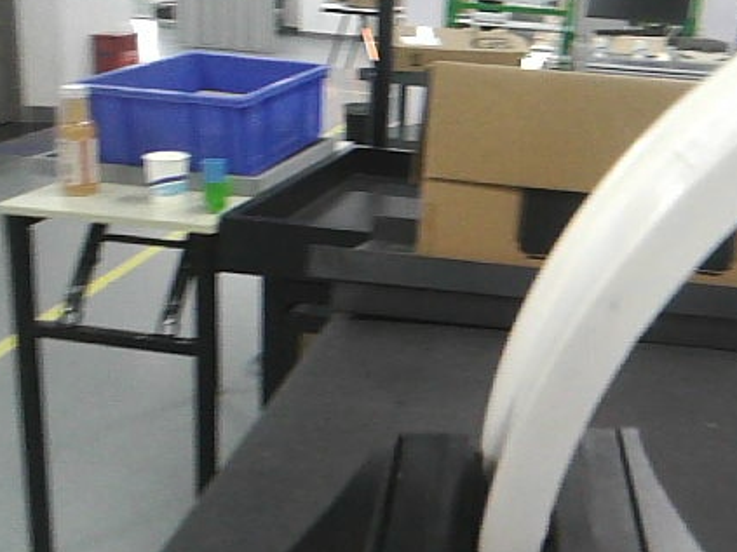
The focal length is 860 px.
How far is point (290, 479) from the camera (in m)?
0.686
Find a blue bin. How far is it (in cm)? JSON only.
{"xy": [208, 107], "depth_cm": 150.3}
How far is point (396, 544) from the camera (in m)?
0.083
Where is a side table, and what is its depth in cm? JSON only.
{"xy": [114, 202], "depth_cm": 144.4}
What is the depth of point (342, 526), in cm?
8.6
